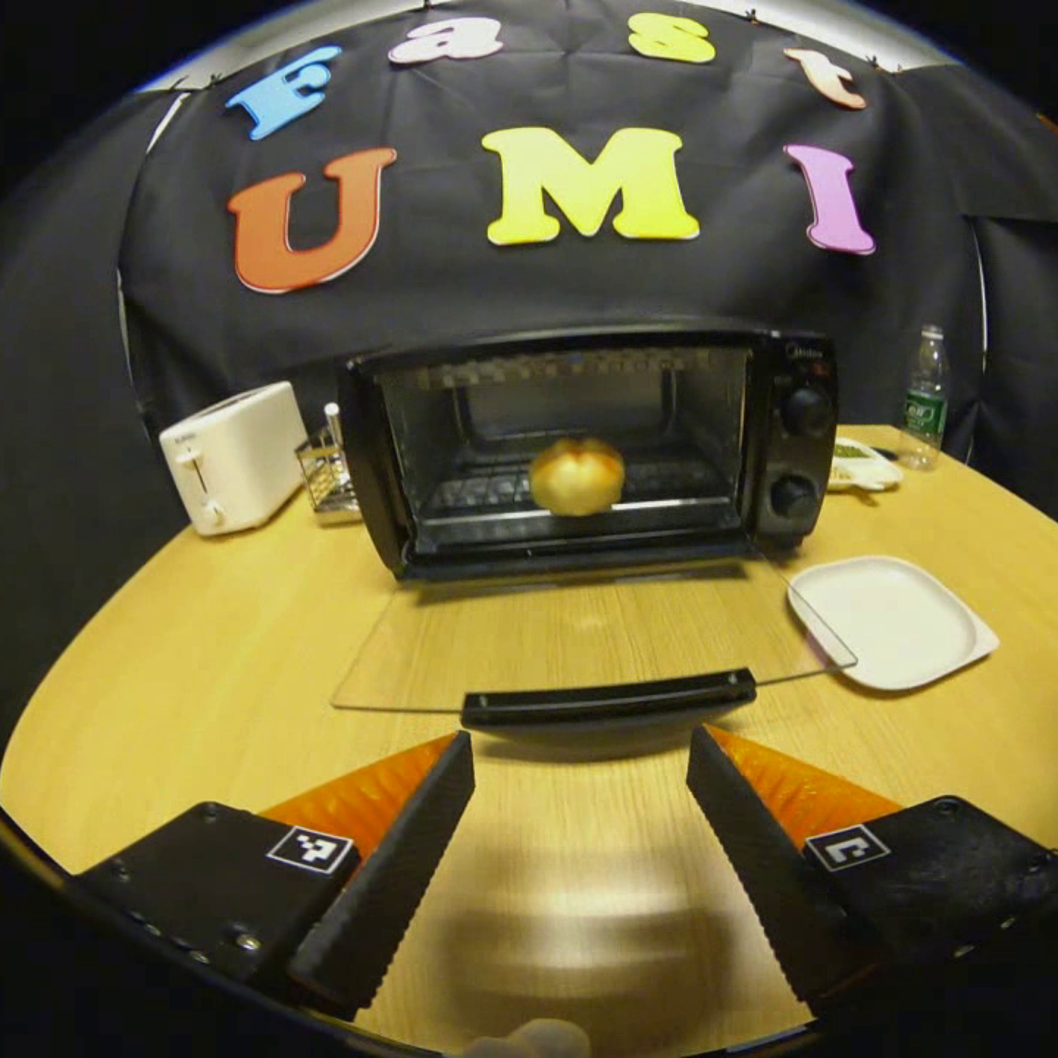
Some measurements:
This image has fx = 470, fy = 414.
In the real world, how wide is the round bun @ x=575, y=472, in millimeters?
Looks like 64 mm.
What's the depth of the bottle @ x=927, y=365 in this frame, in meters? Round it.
The depth is 0.43 m.
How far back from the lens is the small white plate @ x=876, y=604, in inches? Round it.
About 11 in from the camera.
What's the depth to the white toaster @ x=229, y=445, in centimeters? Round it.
That's 39 cm.
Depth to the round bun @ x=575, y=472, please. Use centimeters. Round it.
About 31 cm from the camera.
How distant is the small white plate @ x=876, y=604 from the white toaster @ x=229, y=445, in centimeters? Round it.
Somewhere around 63 cm.
